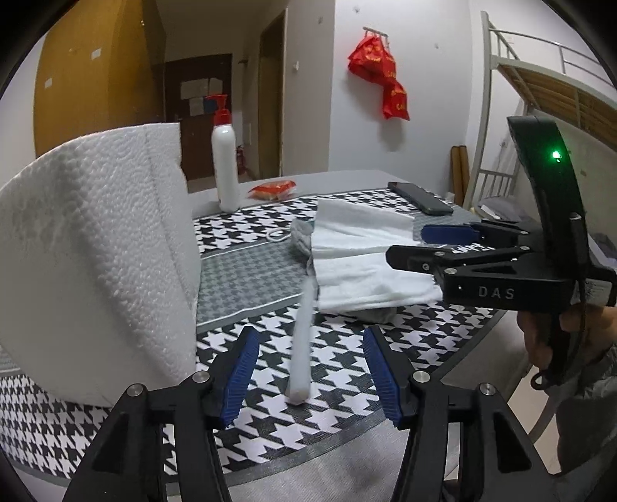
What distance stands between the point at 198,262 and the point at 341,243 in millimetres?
153

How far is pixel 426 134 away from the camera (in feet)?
5.050

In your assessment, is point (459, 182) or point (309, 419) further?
point (459, 182)

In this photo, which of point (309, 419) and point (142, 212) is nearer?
point (142, 212)

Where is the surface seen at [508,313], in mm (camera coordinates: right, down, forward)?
(225, 51, 197)

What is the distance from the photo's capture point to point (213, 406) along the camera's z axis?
64 mm

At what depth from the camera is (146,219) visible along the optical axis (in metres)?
0.100

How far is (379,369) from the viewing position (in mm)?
91

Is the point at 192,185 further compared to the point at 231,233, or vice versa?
the point at 192,185

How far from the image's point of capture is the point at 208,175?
3376mm

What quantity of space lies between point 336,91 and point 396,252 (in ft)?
4.555

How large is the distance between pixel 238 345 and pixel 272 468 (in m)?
0.083

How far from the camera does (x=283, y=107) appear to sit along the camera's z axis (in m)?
1.706

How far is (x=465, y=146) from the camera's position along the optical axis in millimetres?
1758

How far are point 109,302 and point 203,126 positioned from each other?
12.743 feet

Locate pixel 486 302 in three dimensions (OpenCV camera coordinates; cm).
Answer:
(9.2, 1.8, 9.8)

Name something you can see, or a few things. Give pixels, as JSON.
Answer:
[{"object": "grey sleeve", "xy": [586, 402]}]

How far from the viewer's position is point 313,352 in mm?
172
